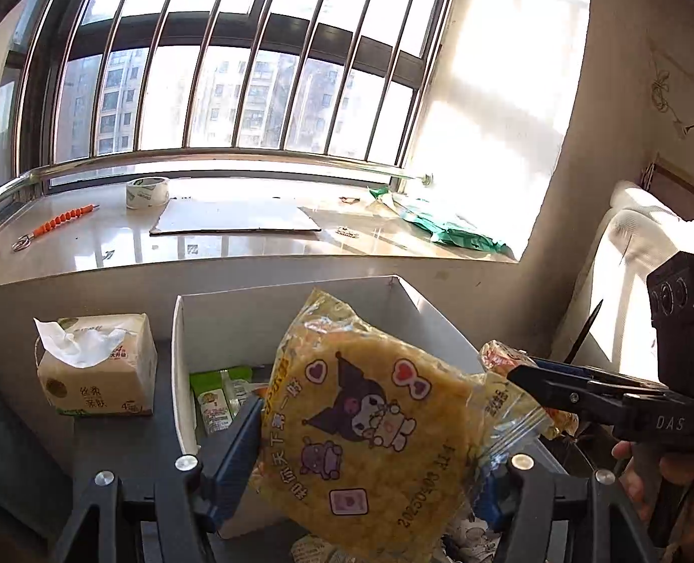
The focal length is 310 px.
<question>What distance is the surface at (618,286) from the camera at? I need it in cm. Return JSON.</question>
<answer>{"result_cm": 50.9}</answer>
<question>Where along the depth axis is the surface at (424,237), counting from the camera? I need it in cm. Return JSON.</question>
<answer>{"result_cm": 64.9}</answer>
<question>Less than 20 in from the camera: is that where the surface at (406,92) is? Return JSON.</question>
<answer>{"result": false}</answer>
